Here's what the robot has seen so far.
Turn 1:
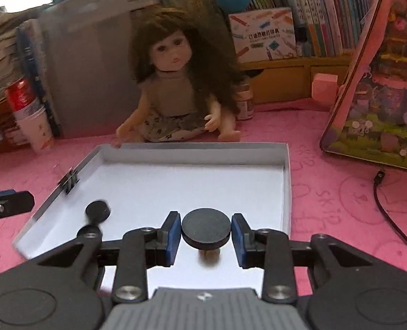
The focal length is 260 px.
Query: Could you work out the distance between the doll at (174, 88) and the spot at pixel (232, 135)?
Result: around 12.6 cm
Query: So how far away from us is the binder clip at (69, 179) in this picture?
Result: around 34.5 cm
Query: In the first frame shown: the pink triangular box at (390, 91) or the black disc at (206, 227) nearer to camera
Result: the black disc
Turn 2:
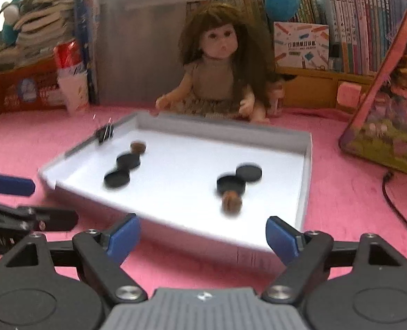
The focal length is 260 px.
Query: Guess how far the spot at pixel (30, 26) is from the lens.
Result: around 50.7 cm
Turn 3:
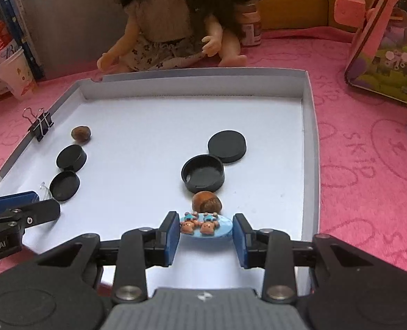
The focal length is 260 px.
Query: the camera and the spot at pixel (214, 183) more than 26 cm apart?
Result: no
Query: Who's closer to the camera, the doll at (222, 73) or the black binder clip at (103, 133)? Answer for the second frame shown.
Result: the black binder clip
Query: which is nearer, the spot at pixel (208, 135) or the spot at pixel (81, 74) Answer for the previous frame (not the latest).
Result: the spot at pixel (208, 135)
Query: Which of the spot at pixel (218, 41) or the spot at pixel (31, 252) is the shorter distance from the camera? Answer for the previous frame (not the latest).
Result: the spot at pixel (31, 252)
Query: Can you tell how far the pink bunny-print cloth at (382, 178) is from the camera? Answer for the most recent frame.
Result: around 17.7 cm
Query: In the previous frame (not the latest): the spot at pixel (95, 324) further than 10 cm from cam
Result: no
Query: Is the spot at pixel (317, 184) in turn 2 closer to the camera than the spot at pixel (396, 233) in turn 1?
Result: no
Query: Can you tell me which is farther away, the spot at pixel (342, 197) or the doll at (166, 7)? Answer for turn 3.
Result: the doll at (166, 7)
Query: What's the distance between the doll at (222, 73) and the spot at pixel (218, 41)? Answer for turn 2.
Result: around 6.2 cm
